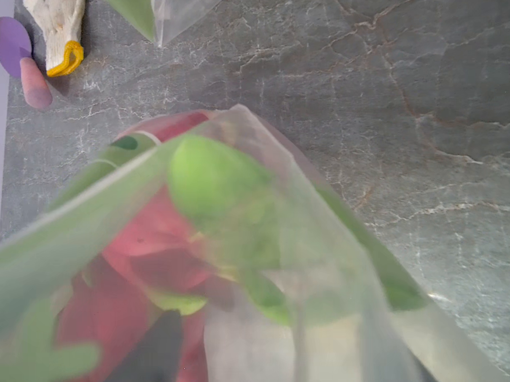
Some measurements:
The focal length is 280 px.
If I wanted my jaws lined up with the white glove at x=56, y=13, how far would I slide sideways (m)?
0.261 left
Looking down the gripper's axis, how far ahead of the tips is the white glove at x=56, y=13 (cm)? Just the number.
32.2
